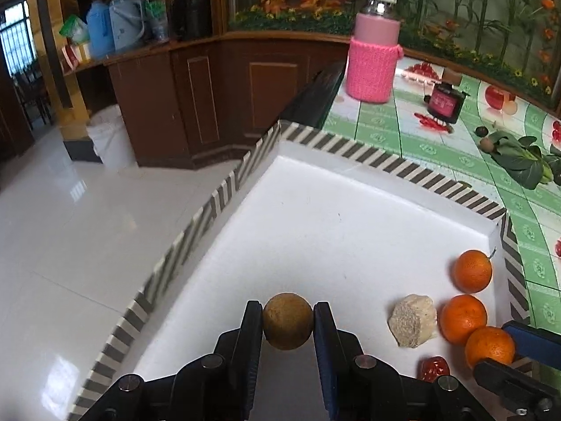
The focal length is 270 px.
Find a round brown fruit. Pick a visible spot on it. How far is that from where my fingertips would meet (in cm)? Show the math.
Where the fingertips would meet: pixel (285, 317), depth ≈ 13.1 cm
Round brown fruit: pixel (288, 319), depth ≈ 11.0 cm
Ahead = object depth - fingertip depth = 11.0 - 13.1 = -2.1 cm
Right of the fingertips ≈ 0.1 cm
Down from the fingertips ≈ -0.4 cm
Straight-line distance = √(ahead² + right² + down²) = √((-2.1)² + 0.1² + (-0.4)²) = 2.1 cm
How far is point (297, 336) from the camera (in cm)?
11.1
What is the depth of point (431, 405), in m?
0.061
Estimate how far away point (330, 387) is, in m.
0.073
